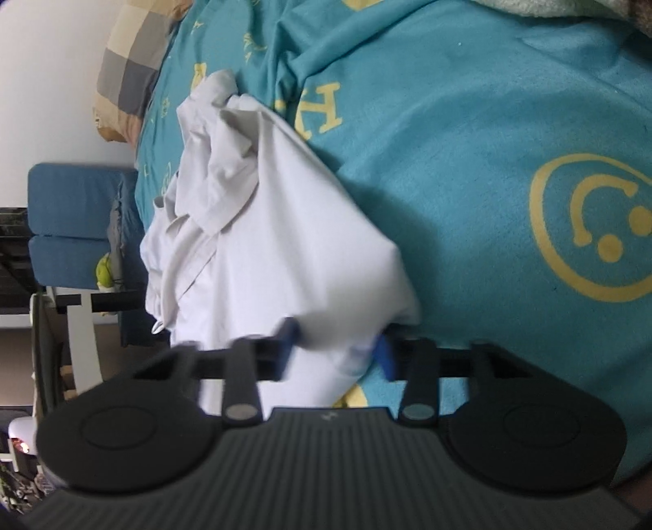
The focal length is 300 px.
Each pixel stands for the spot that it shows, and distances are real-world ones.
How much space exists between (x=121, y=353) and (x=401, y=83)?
1.76 meters

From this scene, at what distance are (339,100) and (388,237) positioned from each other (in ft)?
0.34

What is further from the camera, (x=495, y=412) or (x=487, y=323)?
(x=487, y=323)

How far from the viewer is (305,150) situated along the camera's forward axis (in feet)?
0.61

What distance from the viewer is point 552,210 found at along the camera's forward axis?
10.8 cm

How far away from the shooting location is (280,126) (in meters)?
0.20

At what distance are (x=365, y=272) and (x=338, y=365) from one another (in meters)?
0.05

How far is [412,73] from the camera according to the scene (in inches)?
6.33

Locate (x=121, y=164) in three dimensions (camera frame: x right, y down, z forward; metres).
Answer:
(-1.003, -0.424, 1.154)

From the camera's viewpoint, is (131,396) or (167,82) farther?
(167,82)

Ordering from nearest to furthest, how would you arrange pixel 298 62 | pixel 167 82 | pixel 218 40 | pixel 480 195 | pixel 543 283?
pixel 543 283
pixel 480 195
pixel 298 62
pixel 218 40
pixel 167 82

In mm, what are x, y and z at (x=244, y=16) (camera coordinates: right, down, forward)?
(-124, -342, 326)

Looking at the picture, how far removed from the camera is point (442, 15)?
14.4 centimetres

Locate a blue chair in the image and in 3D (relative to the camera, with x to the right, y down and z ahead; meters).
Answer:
(78, 220), at (-1.230, -0.159, 1.088)

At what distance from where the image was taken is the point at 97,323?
1.45 m

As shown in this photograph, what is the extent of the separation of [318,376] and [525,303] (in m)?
0.11

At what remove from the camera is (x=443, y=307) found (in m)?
0.15

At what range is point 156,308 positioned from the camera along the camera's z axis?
350 mm
